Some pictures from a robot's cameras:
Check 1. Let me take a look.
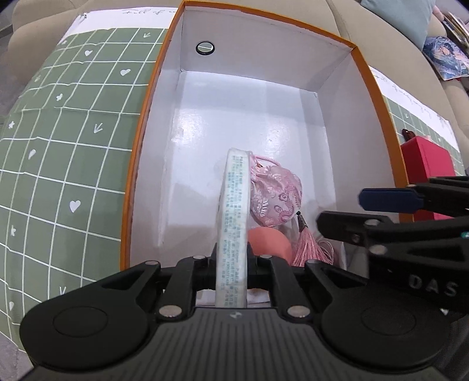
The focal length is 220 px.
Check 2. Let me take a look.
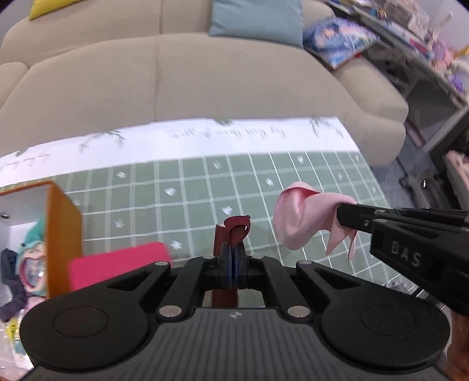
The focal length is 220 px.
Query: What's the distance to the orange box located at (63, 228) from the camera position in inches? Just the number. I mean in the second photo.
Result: 9.4
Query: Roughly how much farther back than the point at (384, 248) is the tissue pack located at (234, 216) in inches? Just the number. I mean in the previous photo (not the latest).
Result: 1.3
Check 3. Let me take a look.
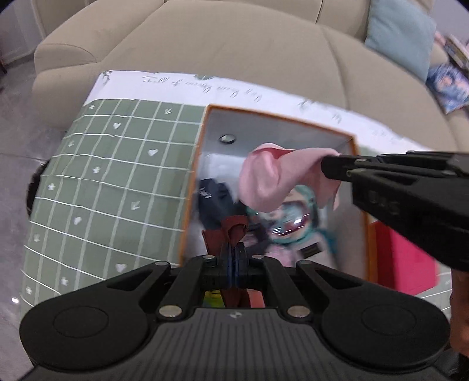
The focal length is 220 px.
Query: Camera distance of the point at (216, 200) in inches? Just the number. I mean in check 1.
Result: 8.9
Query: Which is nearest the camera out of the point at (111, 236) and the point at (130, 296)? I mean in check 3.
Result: point at (130, 296)
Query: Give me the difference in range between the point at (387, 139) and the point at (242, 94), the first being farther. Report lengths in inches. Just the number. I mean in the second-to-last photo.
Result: 7.0
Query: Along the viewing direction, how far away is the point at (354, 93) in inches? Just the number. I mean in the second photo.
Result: 28.9
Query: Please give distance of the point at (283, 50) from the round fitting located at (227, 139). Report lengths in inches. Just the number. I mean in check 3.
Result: 17.4
